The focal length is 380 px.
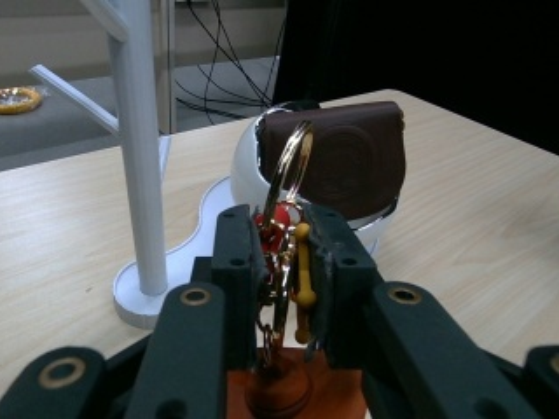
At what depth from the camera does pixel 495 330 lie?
30.8cm

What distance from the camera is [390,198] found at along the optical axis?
0.298 meters

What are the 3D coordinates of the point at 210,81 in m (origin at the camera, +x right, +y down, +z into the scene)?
(-0.429, -0.793, 2.312)

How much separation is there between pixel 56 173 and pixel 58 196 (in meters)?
0.044

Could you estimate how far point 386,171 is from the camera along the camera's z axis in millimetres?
289

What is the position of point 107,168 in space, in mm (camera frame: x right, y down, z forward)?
(-191, -45, 404)

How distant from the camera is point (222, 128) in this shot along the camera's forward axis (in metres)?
0.523

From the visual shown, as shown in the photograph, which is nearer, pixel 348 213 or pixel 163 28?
pixel 348 213

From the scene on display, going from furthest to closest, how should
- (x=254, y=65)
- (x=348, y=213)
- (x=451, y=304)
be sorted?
1. (x=254, y=65)
2. (x=451, y=304)
3. (x=348, y=213)

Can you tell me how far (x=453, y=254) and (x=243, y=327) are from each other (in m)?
0.345

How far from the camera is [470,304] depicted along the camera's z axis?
0.327 m

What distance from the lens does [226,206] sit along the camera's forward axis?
0.358 m

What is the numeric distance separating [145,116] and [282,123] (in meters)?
0.109

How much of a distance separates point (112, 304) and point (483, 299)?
0.981 feet

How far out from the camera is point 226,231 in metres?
0.093

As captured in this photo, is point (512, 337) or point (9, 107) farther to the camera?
point (9, 107)

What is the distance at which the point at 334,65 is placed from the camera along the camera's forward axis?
1426mm

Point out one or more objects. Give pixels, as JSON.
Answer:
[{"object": "key ring", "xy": [282, 171]}]
